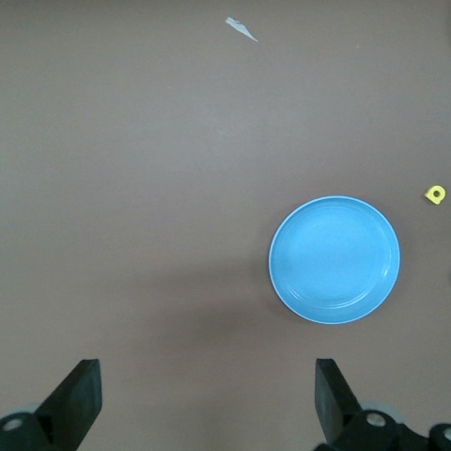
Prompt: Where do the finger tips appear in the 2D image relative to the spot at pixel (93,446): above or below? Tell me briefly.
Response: The finger tips appear above the spot at pixel (93,446) in the 2D image.

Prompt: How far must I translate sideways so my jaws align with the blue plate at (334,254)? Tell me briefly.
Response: Probably 16.9 cm right.

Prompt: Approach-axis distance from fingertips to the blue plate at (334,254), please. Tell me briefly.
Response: 40.2 cm along the approach axis.

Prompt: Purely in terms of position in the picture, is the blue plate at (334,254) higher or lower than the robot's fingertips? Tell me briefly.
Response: The blue plate at (334,254) is higher in the picture.

